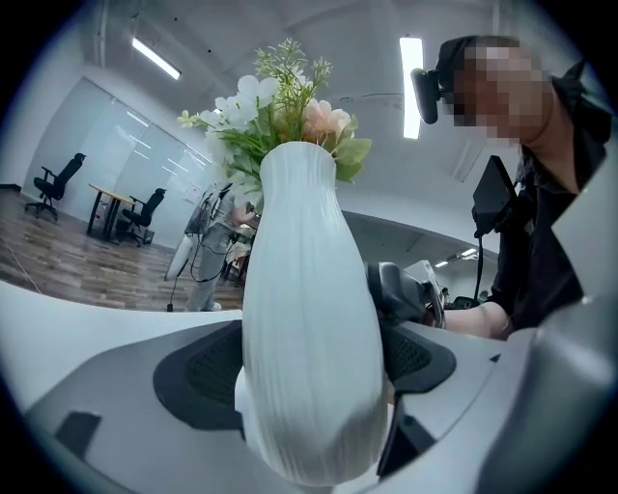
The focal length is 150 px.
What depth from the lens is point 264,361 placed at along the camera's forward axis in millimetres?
119

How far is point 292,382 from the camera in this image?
0.371 feet
